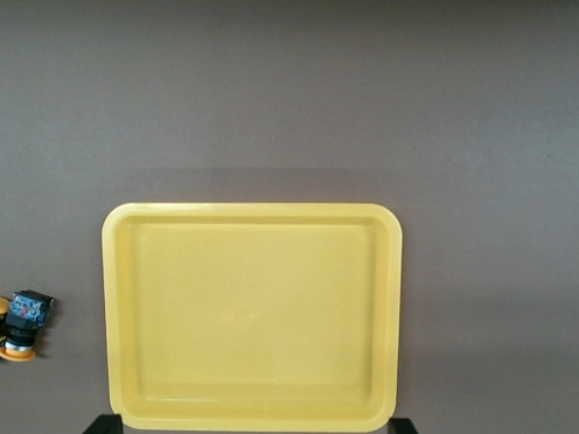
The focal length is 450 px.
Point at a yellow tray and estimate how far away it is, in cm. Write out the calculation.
Pixel: (252, 314)
Edges: (107, 316), (399, 318)
Size in pixels = √((399 − 107)² + (318 − 316)²) = 292 px
Real size ≈ 33.3 cm
Depth = focal length × real size / size in pixels = 450 × 33.3 / 292 = 51.3 cm
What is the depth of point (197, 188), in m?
0.523
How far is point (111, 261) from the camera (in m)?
0.505
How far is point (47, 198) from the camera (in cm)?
52.9
